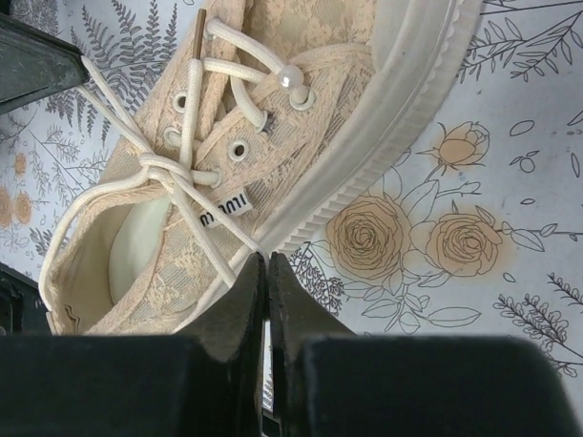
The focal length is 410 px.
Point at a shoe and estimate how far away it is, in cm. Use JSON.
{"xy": [299, 93], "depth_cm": 14.6}
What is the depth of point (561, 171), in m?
0.15
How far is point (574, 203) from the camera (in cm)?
14.5
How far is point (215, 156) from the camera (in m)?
0.16
